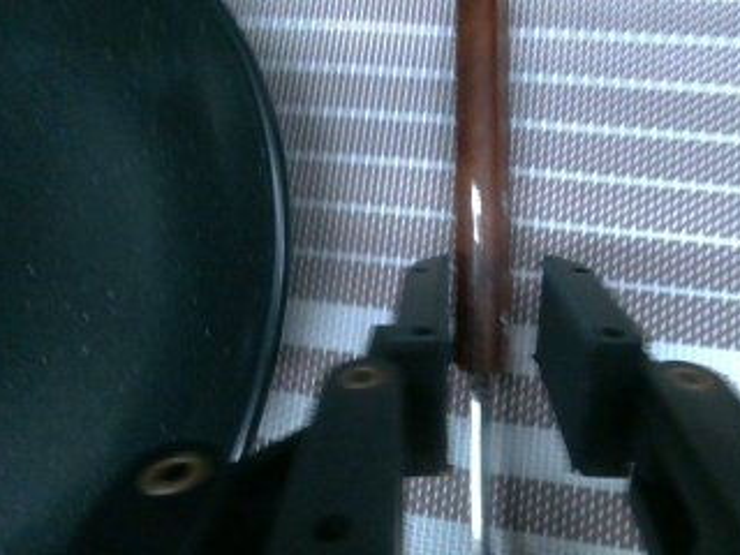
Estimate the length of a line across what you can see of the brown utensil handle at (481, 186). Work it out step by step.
True size ≈ 1.0 cm
Edges: (454, 187), (507, 186)
Apparent size = √((507 - 454)² + (187 - 186)²) = 53 px
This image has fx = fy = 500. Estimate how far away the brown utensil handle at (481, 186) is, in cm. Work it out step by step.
Depth = focal length · true size / apparent size = 500 · 1.0 / 53 = 9.4 cm
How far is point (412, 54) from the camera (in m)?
0.13
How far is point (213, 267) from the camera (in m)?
0.11
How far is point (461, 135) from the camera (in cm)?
9.9
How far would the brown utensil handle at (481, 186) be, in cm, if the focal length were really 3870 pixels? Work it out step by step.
Depth = focal length · true size / apparent size = 3870 · 1.0 / 53 = 73.0 cm
